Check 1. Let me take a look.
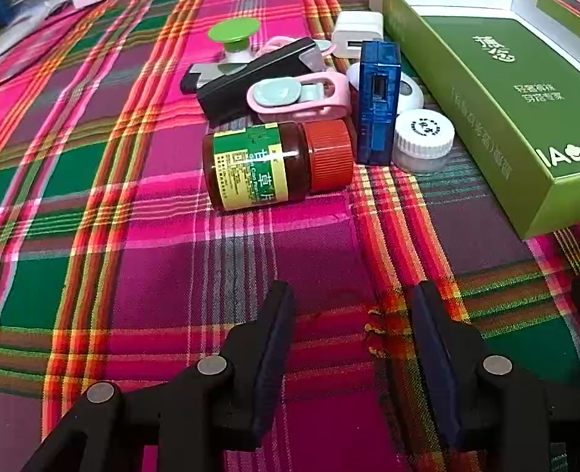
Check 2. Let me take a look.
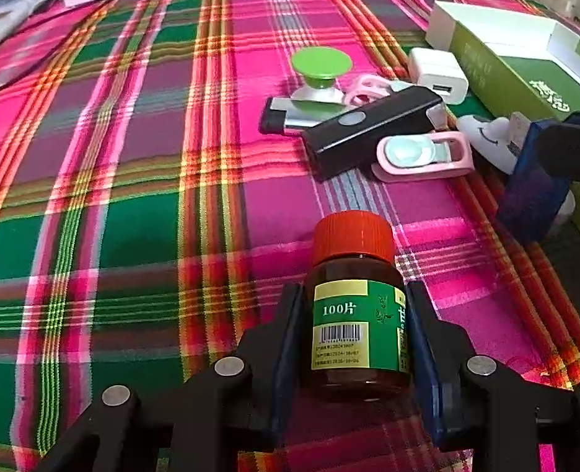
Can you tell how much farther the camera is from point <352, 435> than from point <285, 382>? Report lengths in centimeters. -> About 3 cm.
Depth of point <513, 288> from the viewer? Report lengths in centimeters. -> About 14 cm.
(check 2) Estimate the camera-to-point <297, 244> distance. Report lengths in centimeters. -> About 16 cm.
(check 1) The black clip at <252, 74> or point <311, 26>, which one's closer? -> The black clip at <252, 74>.
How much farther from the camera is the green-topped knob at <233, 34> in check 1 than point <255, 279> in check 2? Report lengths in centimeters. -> 6 cm.
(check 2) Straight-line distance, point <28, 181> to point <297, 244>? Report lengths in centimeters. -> About 16 cm.
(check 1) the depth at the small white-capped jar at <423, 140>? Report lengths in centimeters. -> About 15 cm.
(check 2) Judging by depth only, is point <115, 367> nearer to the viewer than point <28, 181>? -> Yes.
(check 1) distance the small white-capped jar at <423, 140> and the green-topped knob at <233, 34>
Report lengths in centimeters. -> About 13 cm.
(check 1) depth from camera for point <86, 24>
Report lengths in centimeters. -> About 35 cm.
